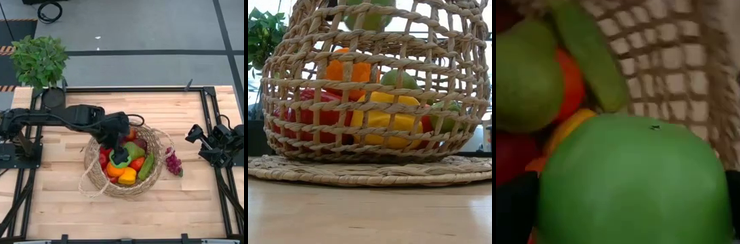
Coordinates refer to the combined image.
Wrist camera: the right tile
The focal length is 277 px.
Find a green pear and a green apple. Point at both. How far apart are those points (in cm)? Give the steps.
Green pear: pixel (505, 81), depth: about 18.7 cm
Green apple: pixel (632, 197), depth: about 8.2 cm
Offset in the image plane: about 9.5 cm
Depth offset = 18.7 - 8.2 = 10.5 cm
Distance = sqrt(offset in the image plane^2 + depth offset^2) = sqrt(9.5^2 + 10.5^2) = 14.2 cm
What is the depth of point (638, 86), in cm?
30.5
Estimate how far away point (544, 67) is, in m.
0.197
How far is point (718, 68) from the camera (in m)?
0.212
